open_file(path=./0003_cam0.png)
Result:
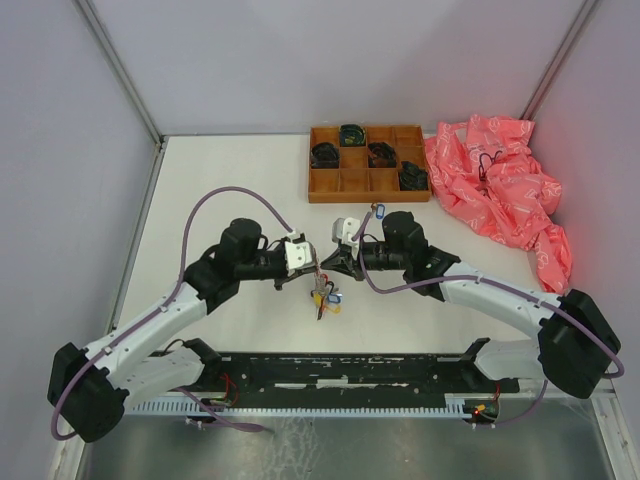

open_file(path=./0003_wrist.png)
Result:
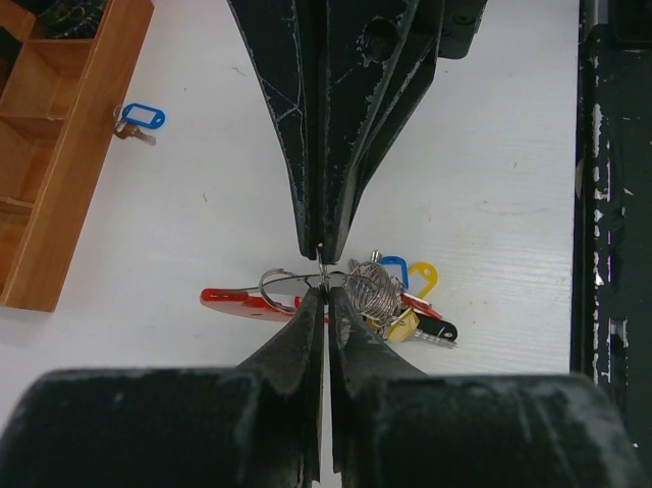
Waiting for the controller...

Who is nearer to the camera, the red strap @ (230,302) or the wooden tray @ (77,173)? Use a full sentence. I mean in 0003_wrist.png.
Between the red strap @ (230,302) and the wooden tray @ (77,173), the one that comes first in depth is the red strap.

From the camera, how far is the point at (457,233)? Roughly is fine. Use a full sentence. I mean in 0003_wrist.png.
The point at (457,233) has a depth from the camera of 310 mm.

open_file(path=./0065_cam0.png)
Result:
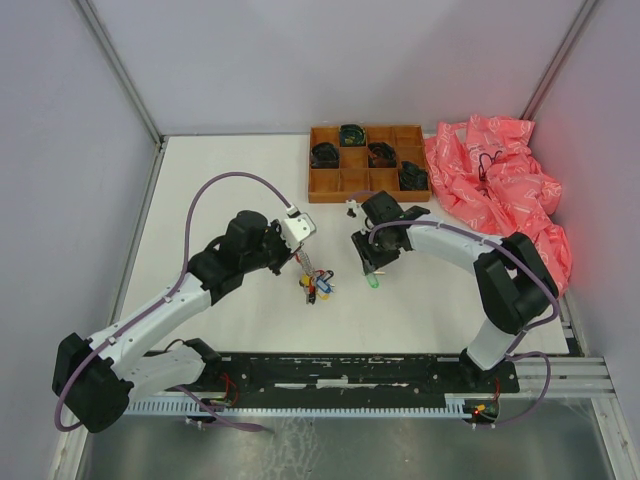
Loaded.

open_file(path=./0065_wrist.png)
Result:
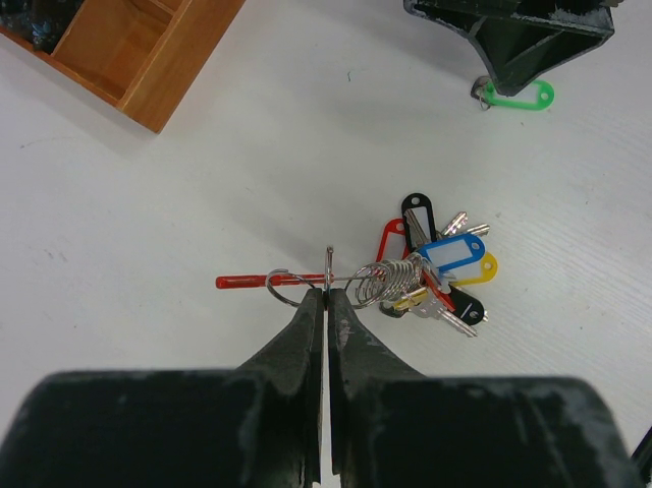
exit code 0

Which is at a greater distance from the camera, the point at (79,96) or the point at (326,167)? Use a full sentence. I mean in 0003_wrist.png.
Depth comparison of the point at (79,96) and the point at (326,167): the farther is the point at (79,96).

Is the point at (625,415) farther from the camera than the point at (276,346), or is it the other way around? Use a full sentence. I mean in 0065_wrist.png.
From the camera's viewpoint, the farther of the point at (625,415) and the point at (276,346) is the point at (625,415).

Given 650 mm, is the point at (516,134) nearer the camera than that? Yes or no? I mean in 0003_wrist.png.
yes

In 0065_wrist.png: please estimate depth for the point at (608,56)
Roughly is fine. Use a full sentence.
In camera coordinates, the point at (608,56) has a depth of 281 mm.

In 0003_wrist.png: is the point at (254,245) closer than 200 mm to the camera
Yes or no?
no

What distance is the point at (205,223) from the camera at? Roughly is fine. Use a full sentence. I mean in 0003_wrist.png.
From where the picture was taken, the point at (205,223) is about 353 mm away.

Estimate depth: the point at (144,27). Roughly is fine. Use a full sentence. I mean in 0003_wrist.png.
Looking through the camera, the point at (144,27) is about 427 mm away.

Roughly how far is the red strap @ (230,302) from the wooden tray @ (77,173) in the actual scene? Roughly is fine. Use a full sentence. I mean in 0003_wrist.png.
A string stretched from the red strap @ (230,302) to the wooden tray @ (77,173) would measure 284 mm.

